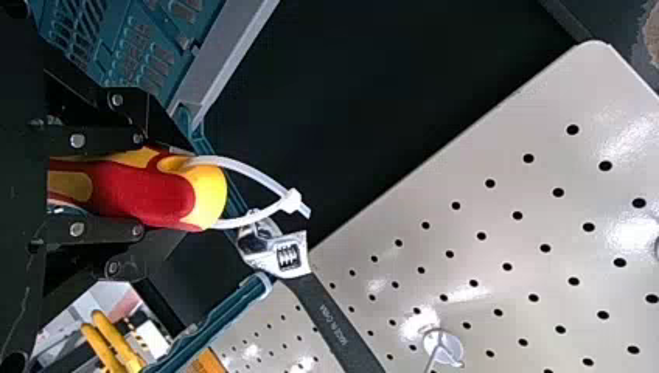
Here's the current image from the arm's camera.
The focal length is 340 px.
Question: Say the depth of point [366, 25]. Roughly is fine. Spell it out.
Answer: Twenty-six centimetres.

Question: Say the depth of point [502, 61]. Roughly is fine. Spell it out.
Answer: Twenty-three centimetres.

Question: Say the depth of point [406, 120]. Roughly is fine. Spell it out.
Answer: Twenty-seven centimetres.

